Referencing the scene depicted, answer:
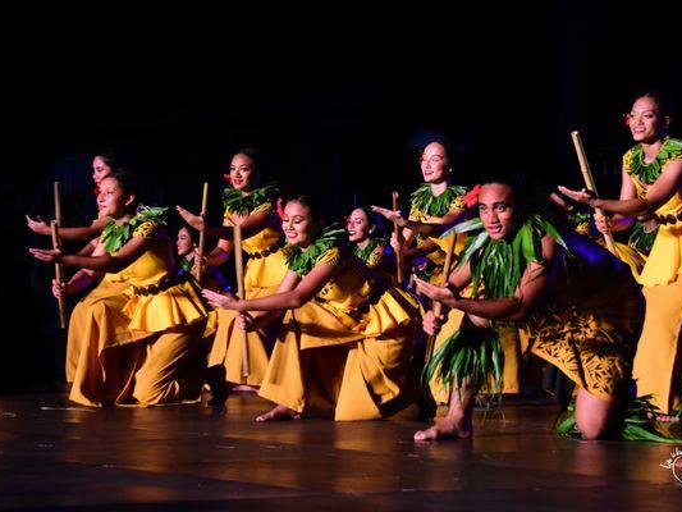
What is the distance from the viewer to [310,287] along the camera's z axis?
10.5 metres

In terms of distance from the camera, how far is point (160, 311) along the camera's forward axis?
39.7ft

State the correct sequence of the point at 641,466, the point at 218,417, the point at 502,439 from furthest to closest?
the point at 218,417 → the point at 502,439 → the point at 641,466

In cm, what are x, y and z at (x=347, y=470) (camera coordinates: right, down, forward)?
(2, 66, 770)

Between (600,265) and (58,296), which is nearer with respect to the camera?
(600,265)

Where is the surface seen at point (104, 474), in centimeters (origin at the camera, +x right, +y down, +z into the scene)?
(-70, 65, 750)

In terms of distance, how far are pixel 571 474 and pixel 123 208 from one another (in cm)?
500

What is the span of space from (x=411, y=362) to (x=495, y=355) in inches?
86.2

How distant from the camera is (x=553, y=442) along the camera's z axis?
357 inches

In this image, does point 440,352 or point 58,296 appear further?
point 58,296

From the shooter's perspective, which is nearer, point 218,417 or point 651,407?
point 651,407

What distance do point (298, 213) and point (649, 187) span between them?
1545mm

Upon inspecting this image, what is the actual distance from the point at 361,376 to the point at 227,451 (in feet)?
7.34

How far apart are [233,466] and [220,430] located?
6.78 feet

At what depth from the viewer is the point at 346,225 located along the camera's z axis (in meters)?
13.7

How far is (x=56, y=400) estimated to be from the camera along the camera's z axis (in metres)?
12.4

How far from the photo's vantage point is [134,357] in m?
12.3

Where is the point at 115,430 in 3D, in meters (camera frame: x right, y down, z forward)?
(-0.89, 0.69, 9.93)

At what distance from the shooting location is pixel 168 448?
28.6ft

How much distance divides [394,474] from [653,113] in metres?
3.18

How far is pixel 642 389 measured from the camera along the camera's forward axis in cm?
1024

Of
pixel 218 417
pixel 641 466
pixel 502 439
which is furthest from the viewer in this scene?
pixel 218 417

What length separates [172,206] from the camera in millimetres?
21389
